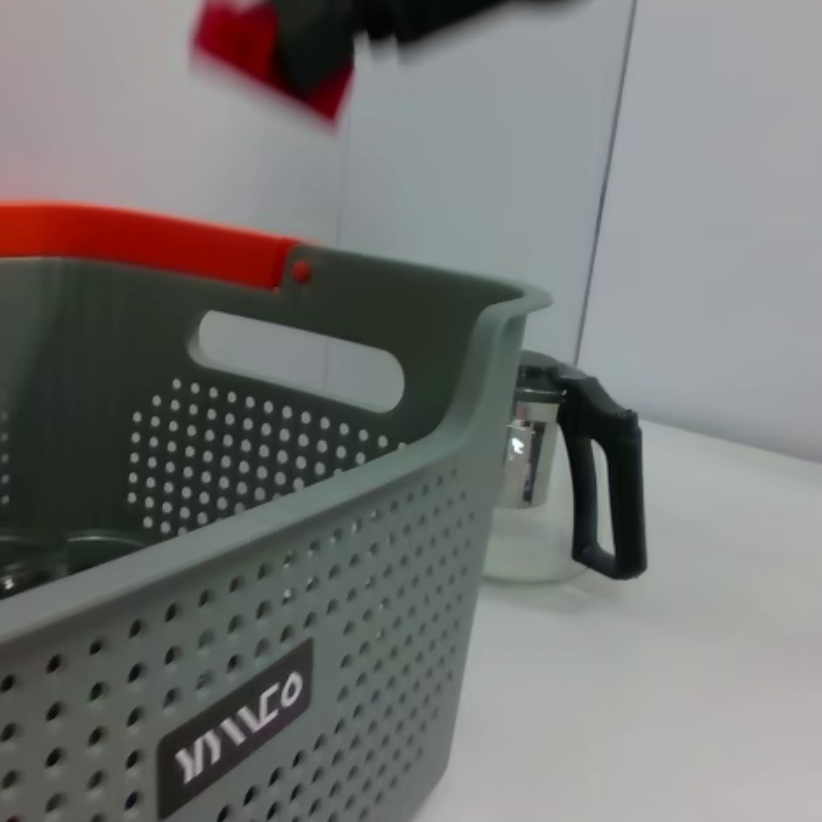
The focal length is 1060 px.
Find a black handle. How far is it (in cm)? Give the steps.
Position in the image: (590, 415)
Edge pixels: (594, 378), (616, 578)
Span in pixels = √((616 - 594)² + (578 - 378)²) = 201 px
True span ≈ 10.7 cm
Depth = focal length · true span / span in pixels = 1060 · 10.7 / 201 = 56.4 cm
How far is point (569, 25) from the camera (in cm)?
84.3
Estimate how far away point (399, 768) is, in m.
0.348
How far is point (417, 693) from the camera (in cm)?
34.8
